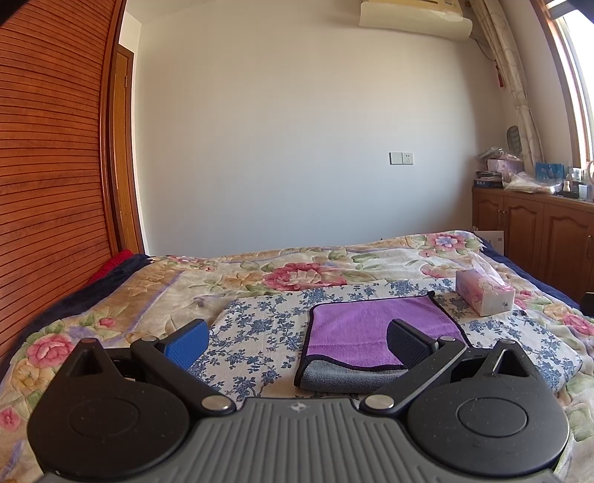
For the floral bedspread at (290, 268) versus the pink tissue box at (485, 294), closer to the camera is the pink tissue box.
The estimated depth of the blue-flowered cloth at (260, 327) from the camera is 0.547 m.
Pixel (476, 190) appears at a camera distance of 1.683 m.
